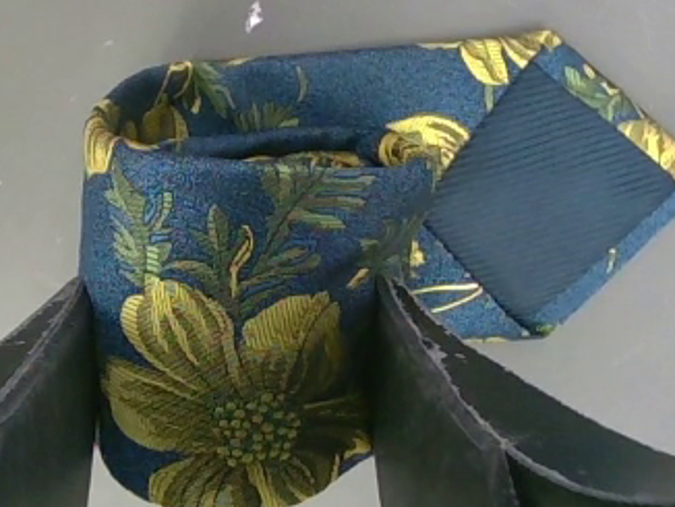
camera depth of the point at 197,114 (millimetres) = 161
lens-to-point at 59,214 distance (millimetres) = 182
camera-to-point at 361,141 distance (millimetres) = 166
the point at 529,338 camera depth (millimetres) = 201
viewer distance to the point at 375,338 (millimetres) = 132
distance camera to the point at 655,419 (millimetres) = 210
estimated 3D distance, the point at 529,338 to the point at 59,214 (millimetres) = 115
